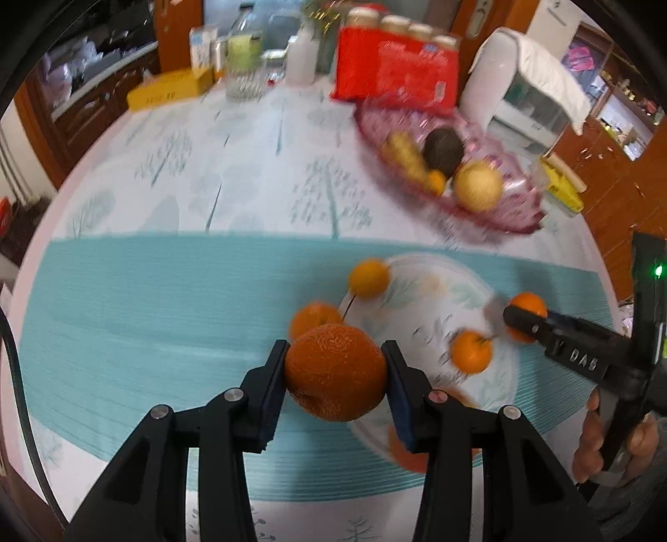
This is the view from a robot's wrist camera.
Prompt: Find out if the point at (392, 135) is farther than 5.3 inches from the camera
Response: yes

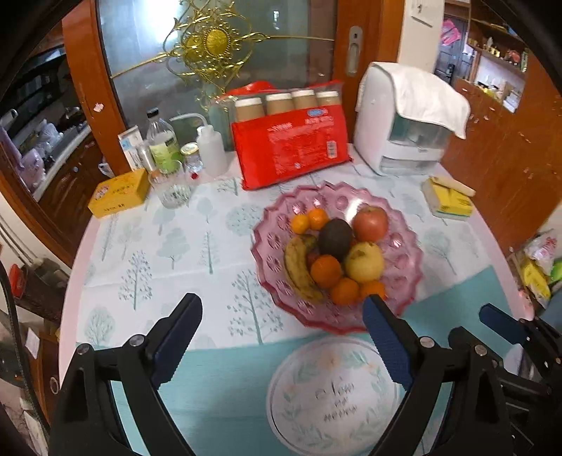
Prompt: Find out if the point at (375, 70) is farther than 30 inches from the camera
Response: no

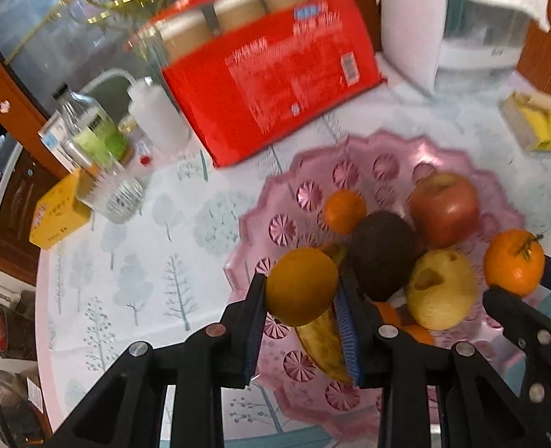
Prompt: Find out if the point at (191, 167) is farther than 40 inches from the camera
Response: no

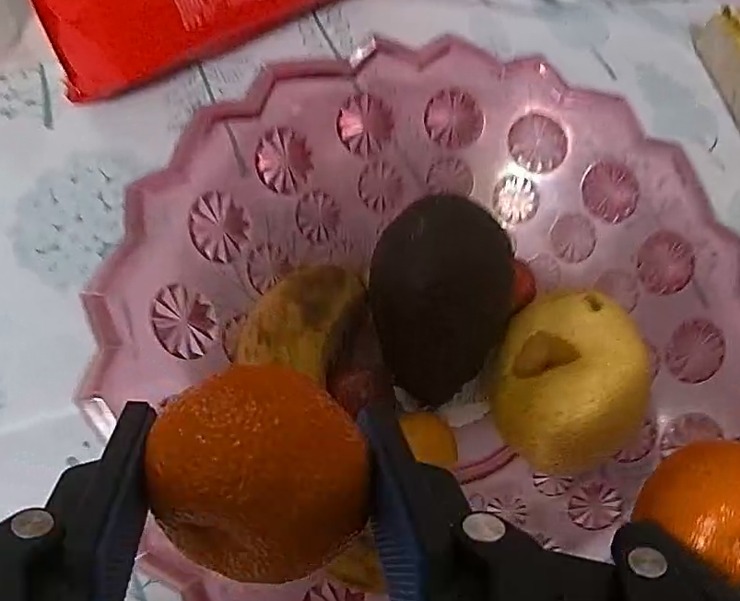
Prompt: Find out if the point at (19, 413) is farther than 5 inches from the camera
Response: yes

